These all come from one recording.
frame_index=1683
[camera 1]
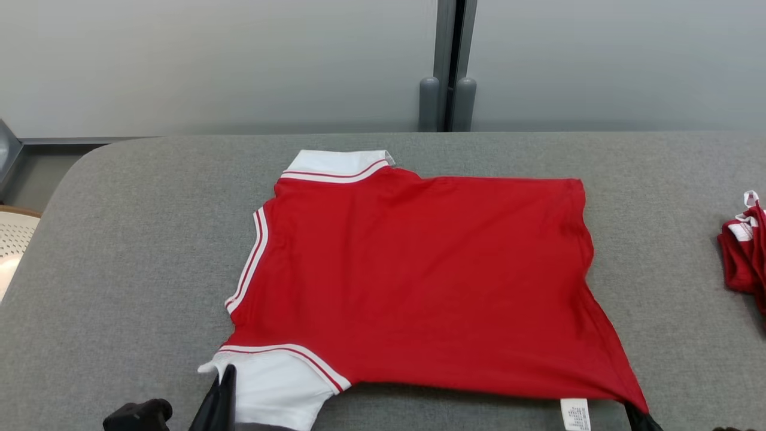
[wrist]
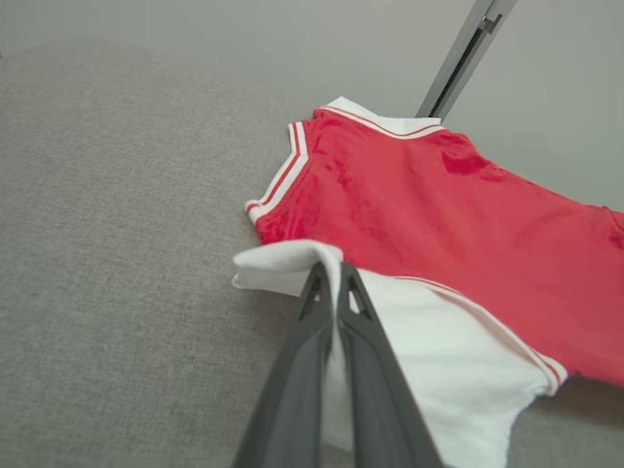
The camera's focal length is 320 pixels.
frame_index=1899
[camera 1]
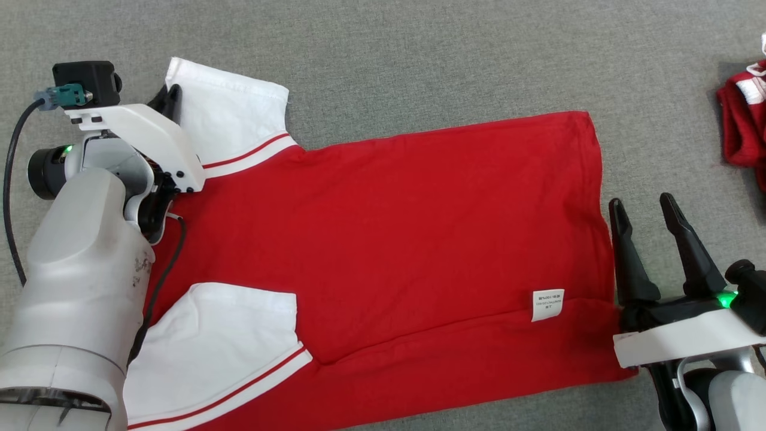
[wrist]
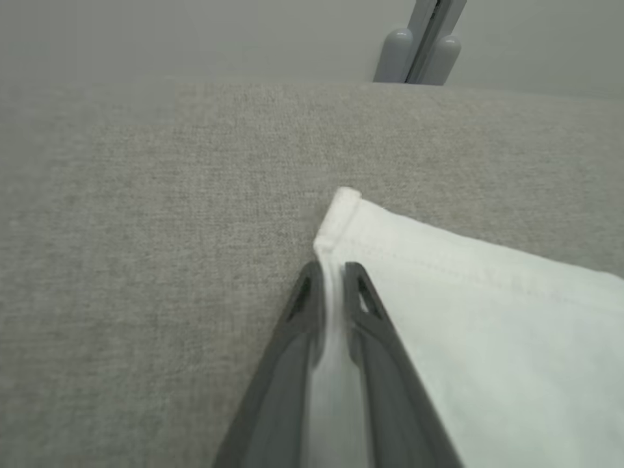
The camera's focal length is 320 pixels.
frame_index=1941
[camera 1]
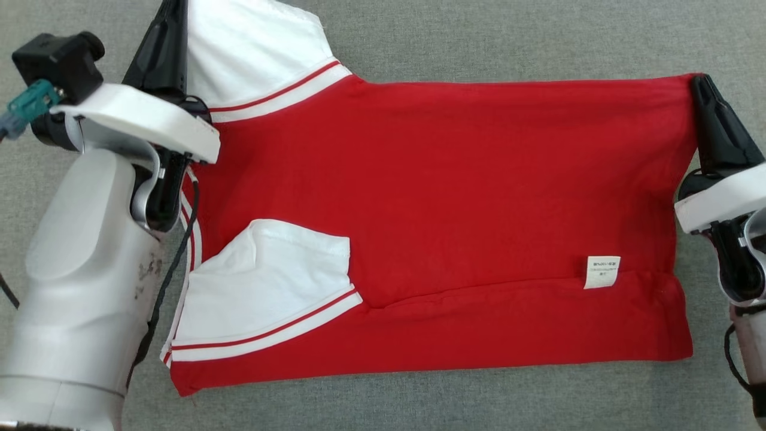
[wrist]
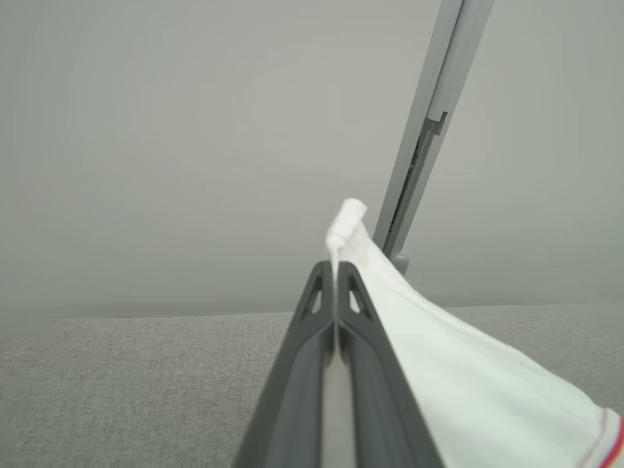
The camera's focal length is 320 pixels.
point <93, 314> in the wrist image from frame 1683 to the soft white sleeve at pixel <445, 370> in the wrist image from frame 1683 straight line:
7 in
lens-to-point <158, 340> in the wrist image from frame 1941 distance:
9 in
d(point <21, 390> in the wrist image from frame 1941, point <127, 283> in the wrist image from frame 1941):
14 in
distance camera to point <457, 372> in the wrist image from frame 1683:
4 in
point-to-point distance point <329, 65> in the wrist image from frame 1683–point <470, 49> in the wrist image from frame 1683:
12 in
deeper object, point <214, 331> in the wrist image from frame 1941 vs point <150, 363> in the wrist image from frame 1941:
point <214, 331> in the wrist image from frame 1941
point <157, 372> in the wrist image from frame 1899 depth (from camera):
3 in
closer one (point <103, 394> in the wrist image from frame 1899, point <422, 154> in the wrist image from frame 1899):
point <103, 394> in the wrist image from frame 1899
